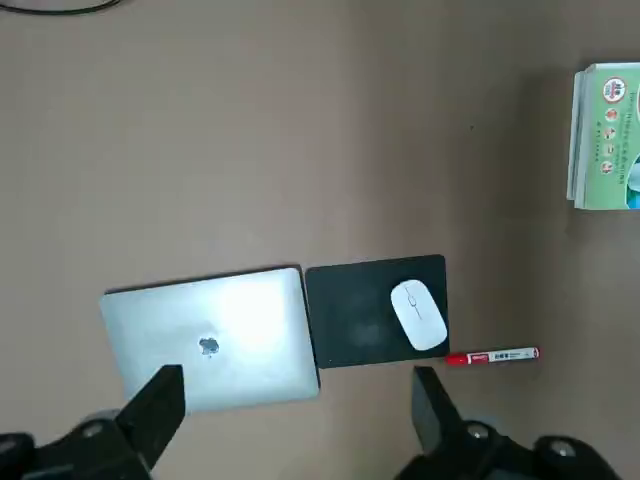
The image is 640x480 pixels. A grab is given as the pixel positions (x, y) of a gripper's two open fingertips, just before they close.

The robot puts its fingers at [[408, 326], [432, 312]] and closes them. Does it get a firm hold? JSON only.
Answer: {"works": false, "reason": "too_narrow"}

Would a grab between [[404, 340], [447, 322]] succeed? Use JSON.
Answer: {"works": true}

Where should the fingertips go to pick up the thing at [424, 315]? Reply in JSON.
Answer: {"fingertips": [[393, 322], [440, 301]]}

